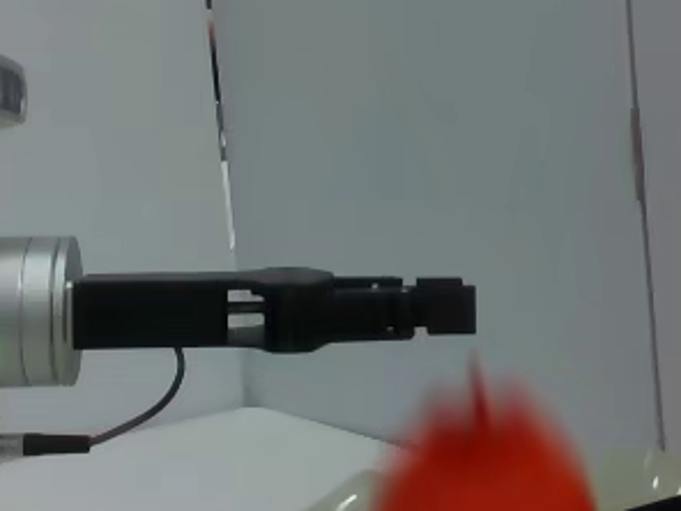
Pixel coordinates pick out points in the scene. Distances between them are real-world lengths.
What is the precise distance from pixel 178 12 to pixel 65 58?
92mm

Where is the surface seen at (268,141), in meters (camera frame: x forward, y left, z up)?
(0.976, 0.051, 0.080)

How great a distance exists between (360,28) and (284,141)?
123 mm

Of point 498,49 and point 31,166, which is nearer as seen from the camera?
point 498,49

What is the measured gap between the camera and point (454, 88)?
0.80m

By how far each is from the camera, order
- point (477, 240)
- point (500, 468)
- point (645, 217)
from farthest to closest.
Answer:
point (477, 240), point (645, 217), point (500, 468)

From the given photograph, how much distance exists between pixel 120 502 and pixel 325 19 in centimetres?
32.8

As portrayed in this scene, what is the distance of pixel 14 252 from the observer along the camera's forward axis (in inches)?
21.27

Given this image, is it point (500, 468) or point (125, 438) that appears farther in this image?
point (125, 438)

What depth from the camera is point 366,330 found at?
55.9cm

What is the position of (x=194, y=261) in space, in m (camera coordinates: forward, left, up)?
(1.023, 0.107, -0.004)

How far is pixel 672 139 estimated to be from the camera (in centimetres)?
67.9

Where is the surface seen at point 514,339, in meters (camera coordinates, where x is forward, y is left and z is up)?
(0.801, -0.099, -0.048)

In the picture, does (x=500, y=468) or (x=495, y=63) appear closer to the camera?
(x=500, y=468)

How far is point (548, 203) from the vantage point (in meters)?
0.76

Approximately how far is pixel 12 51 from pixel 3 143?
0.06 meters

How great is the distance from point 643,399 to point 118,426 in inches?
16.14

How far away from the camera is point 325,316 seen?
549mm

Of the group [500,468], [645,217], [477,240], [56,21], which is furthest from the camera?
[56,21]

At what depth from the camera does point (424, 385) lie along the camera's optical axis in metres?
0.88

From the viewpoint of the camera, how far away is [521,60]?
756 millimetres

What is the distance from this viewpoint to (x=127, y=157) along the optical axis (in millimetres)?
987

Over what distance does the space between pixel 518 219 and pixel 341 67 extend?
180 millimetres
